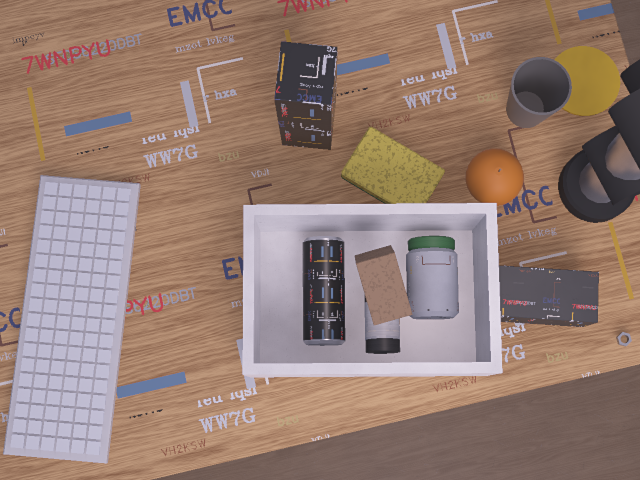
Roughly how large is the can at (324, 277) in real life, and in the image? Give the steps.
Real size ≈ 13.5 cm
Endpoints: (324, 236), (324, 345)
Size in pixels = 345 - 236 = 109 px
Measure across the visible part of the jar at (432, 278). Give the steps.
Real size ≈ 10.2 cm
Endpoints: (432, 236), (432, 319)
Size in pixels = 319 - 236 = 83 px
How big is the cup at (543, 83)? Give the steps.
Real size ≈ 8.9 cm
Endpoints: (506, 109), (565, 69)
Size in pixels = √((565 - 506)² + (109 - 69)²) = 71 px
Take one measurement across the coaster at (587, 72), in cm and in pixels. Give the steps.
Real size ≈ 9.4 cm
Endpoints: (584, 46), (594, 114)
Size in pixels = √((594 - 584)² + (114 - 46)²) = 69 px
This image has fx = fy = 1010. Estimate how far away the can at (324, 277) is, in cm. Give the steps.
Depth = focal length · real size / size in pixels = 1010 · 13.5 / 109 = 125.1 cm
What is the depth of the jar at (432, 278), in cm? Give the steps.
Depth = focal length · real size / size in pixels = 1010 · 10.2 / 83 = 124.1 cm
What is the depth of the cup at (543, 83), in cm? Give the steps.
Depth = focal length · real size / size in pixels = 1010 · 8.9 / 71 = 126.6 cm
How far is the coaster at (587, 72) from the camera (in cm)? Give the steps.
Depth = focal length · real size / size in pixels = 1010 · 9.4 / 69 = 137.6 cm
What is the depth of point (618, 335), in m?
1.286
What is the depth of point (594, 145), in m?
1.165
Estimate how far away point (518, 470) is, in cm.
218.3
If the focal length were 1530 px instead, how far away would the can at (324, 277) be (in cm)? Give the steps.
Depth = focal length · real size / size in pixels = 1530 · 13.5 / 109 = 189.5 cm
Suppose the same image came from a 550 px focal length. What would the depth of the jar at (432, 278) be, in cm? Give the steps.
Depth = focal length · real size / size in pixels = 550 · 10.2 / 83 = 67.6 cm
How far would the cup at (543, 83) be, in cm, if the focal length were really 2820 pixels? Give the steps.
Depth = focal length · real size / size in pixels = 2820 · 8.9 / 71 = 353.5 cm
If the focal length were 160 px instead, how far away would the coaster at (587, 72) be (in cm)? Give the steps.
Depth = focal length · real size / size in pixels = 160 · 9.4 / 69 = 21.8 cm
